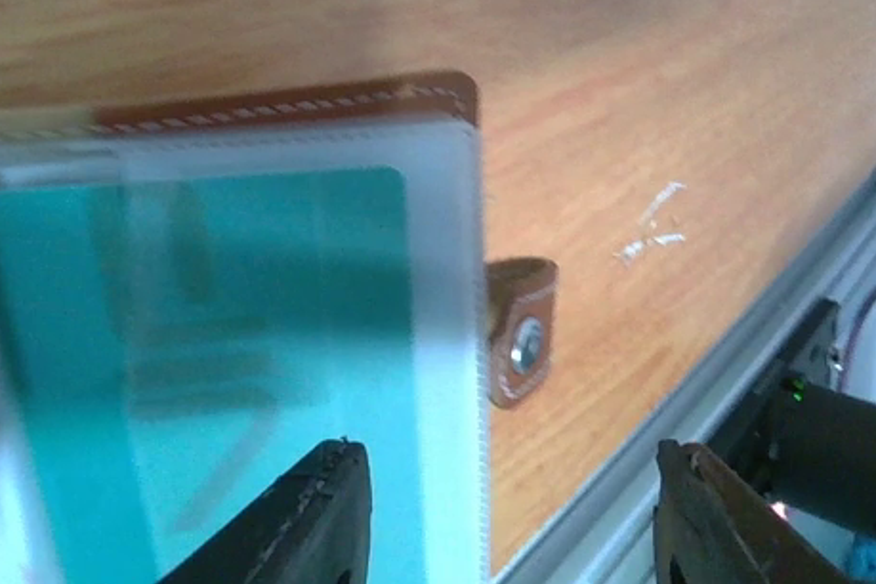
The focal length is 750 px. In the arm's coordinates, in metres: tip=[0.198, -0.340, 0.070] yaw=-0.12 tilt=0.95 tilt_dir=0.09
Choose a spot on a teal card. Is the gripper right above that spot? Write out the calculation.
Teal card: at (189, 340)
Where the gripper would land: (376, 420)
Gap right in the picture ≈ -0.019 m
Gap up in the picture ≈ 0.015 m
Picture right, in the arm's axes = (cos(yaw), sin(yaw)) = (cos(-0.12), sin(-0.12)) = (0.993, -0.120)
Picture up, in the arm's axes = (-sin(yaw), cos(yaw)) = (0.120, 0.993)
Move = gap right × picture right + gap up × picture up = -0.019 × (0.993, -0.120) + 0.015 × (0.120, 0.993) = (-0.017, 0.017) m
New position = tip + move = (0.198, -0.340) + (-0.017, 0.017) = (0.181, -0.323) m
Distance to move = √((-0.017)² + 0.017²) = 0.024 m
Lined up (within 0.02 m)? 0.024 ≥ 0.02, so no
